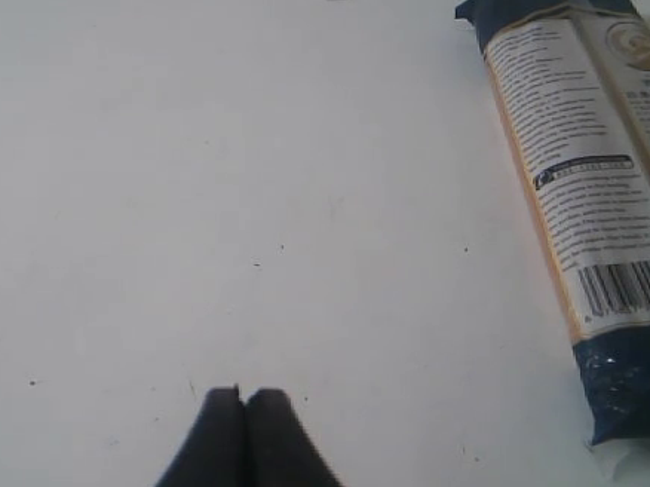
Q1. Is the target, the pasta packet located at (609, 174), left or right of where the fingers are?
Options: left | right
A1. right

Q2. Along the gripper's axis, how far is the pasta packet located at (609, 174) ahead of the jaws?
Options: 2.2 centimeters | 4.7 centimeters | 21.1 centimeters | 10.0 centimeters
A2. 21.1 centimeters

